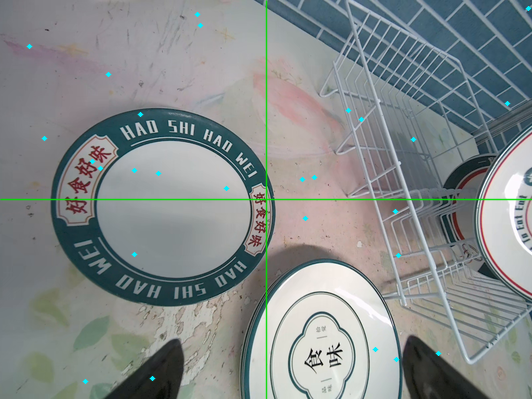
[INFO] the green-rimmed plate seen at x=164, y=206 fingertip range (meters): 0.184
